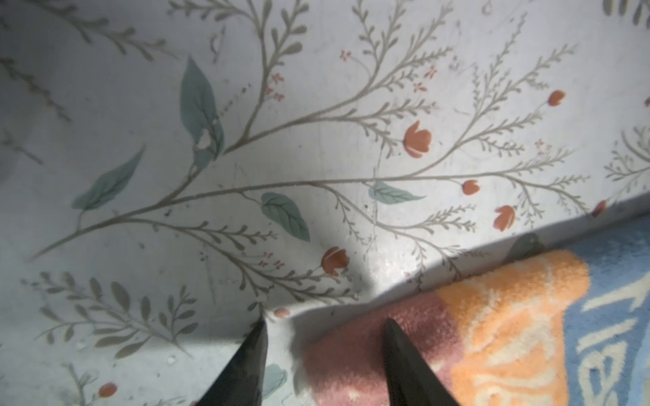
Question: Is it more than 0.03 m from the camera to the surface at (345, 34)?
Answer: yes

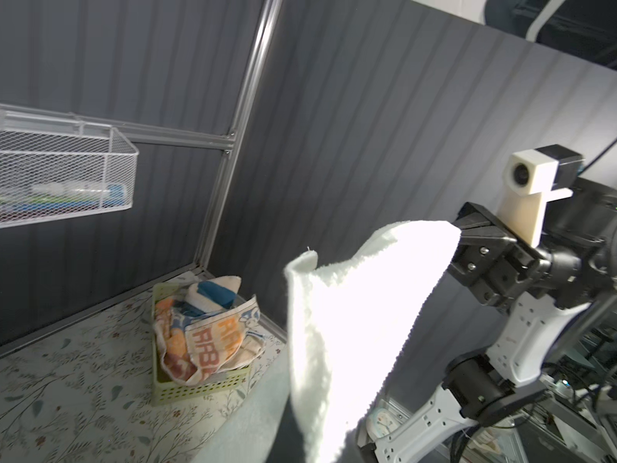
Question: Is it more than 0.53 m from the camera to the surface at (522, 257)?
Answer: no

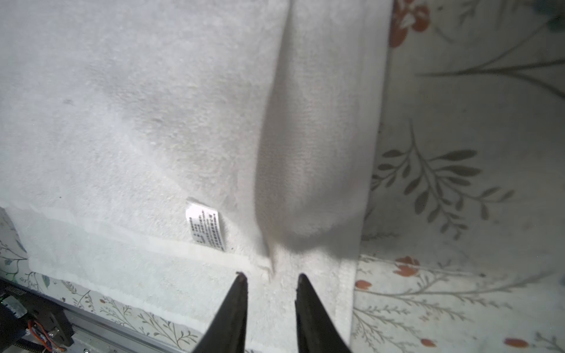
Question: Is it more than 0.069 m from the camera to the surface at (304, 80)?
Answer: yes

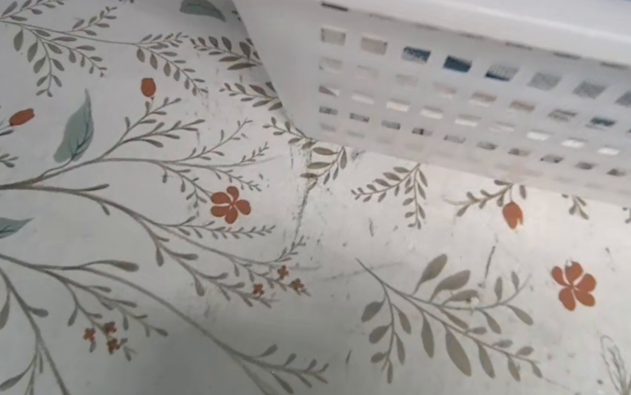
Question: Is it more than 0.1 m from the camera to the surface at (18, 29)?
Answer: yes

